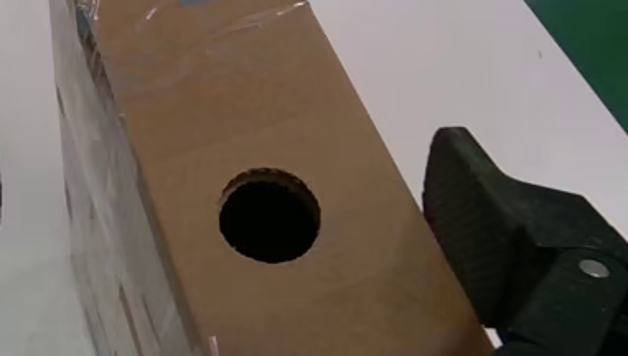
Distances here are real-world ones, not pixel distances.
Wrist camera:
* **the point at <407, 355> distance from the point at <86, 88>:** 8.9 cm
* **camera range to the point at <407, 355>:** 12.8 cm
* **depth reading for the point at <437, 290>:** 13.4 cm
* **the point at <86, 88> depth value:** 15.8 cm
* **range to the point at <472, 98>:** 44.8 cm
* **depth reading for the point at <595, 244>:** 12.1 cm
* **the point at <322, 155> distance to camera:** 14.4 cm
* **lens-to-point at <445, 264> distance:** 13.7 cm
